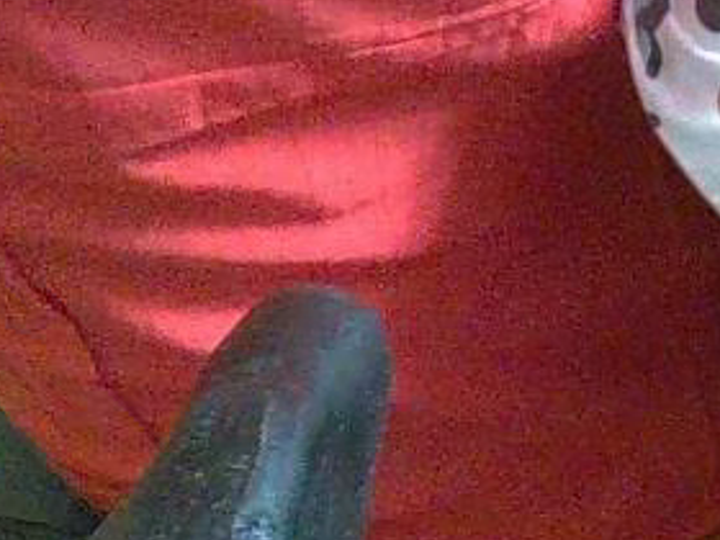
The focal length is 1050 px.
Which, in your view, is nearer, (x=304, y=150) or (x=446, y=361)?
(x=304, y=150)

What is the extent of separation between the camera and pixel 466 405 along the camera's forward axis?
0.445m

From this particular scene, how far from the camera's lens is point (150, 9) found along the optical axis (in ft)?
0.800

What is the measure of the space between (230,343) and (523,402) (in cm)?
38.8

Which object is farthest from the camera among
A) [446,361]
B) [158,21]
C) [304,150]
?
[446,361]

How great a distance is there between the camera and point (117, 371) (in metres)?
0.362

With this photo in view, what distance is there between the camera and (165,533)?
0.217 ft

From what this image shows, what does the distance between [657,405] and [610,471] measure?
0.152ft

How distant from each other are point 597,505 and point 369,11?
0.370 meters

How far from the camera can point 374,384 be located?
9.7cm

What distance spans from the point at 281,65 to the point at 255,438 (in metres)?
0.214

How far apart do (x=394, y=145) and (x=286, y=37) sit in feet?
0.241

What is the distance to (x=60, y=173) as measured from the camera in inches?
10.97

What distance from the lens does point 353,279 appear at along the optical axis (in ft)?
1.197

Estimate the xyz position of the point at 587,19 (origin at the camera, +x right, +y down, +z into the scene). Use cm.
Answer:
(7.7, -8.6, 34.5)

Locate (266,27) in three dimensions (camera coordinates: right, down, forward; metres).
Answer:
(-0.022, -0.060, 0.263)

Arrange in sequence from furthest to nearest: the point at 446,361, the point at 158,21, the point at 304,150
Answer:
the point at 446,361, the point at 304,150, the point at 158,21

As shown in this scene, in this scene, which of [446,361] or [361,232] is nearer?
[361,232]

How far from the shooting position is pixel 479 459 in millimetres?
478

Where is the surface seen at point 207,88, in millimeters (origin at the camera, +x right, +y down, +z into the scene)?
(-38, -46, 272)

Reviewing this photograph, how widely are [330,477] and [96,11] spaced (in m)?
0.185

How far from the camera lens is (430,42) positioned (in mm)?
299

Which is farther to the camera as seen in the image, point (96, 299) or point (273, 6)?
point (96, 299)
